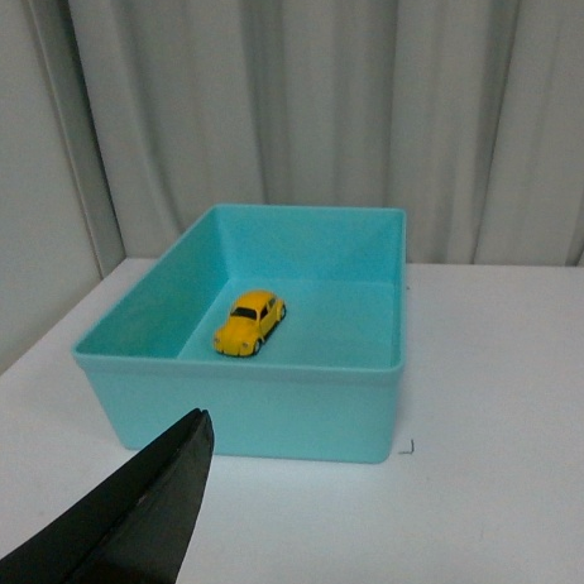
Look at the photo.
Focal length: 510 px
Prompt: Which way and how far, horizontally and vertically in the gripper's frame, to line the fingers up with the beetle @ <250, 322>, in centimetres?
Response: 12.1 centimetres left; 20.0 centimetres down

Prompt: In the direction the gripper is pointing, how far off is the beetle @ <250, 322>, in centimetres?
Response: 35.8 centimetres

